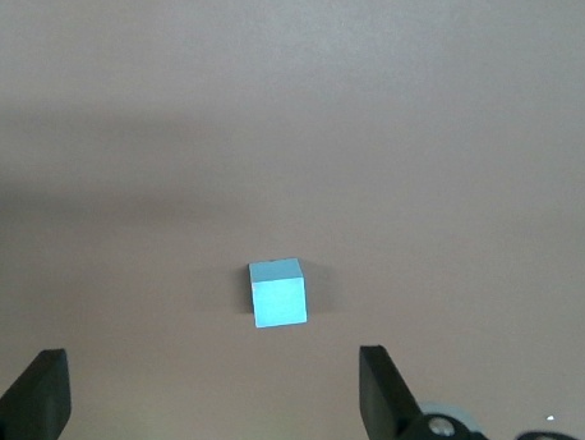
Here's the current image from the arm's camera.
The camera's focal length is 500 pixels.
Question: I'm aiming for the light-blue cube at x=277, y=293: left or right from here?
Answer: Right.

Question: What's the approach distance from the fingertips to the light-blue cube at x=277, y=293, in centimetres?
Answer: Approximately 40.9 cm.

